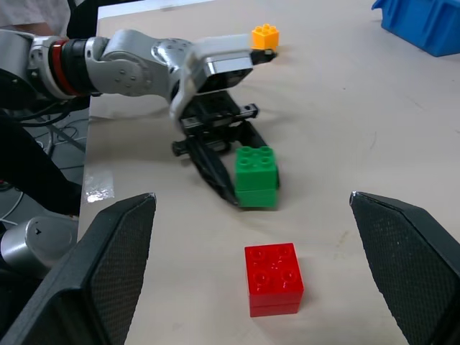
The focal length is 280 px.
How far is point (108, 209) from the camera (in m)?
0.079
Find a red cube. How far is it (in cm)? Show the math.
Location: (275, 284)
Edges: (272, 244), (278, 314)
Apparent size = sqrt((278 - 272)^2 + (314 - 244)^2) = 70 px
Real size: about 4.2 cm
Distance = focal length * real size / apparent size = 280 * 4.2 / 70 = 16.8 cm
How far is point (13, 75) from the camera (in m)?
0.270
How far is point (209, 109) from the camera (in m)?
0.256
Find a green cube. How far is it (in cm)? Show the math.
Location: (256, 163)
Edges: (256, 149), (256, 190)
Apparent size = 190 - 149 = 41 px
Real size: about 3.3 cm
Distance = focal length * real size / apparent size = 280 * 3.3 / 41 = 22.5 cm
